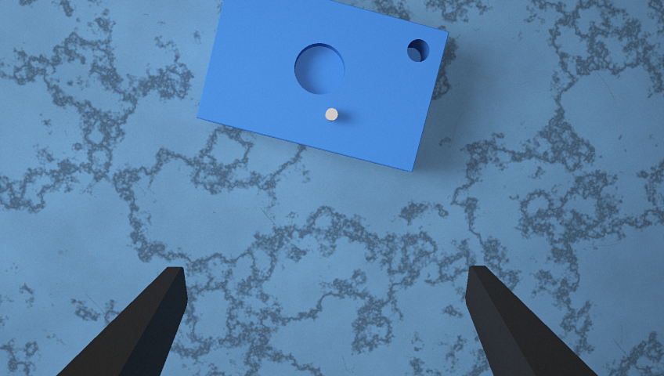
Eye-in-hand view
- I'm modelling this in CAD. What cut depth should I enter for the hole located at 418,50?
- Roughly 0.8 inches
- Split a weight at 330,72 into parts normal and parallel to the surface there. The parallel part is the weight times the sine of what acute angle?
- Roughly 0 degrees
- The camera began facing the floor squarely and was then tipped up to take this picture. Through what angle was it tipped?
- Roughly 5 degrees
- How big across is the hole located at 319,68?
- Roughly 1.0 inches
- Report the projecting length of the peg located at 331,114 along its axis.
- Roughly 0.3 inches
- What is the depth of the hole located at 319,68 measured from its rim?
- Roughly 0.3 inches
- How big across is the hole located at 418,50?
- Roughly 0.5 inches
